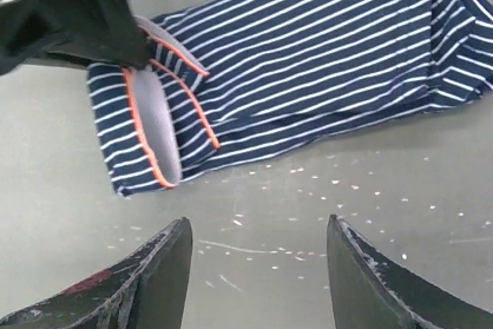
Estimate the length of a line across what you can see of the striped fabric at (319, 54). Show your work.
Real size ≈ 17.3 cm
Opposite edges: (167, 102), (487, 2)
Size in the image = √((487 − 167)² + (102 − 2)²) = 335 px
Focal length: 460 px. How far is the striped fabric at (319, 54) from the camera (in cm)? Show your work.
Distance = focal length × real size ÷ size in the image = 460 × 17.3 ÷ 335 = 23.8 cm
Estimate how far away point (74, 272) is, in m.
0.283
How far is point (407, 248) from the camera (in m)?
0.252
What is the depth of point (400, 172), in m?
0.253
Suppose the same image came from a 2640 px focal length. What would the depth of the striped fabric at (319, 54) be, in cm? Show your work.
Distance = focal length × real size ÷ size in the image = 2640 × 17.3 ÷ 335 = 136.3 cm
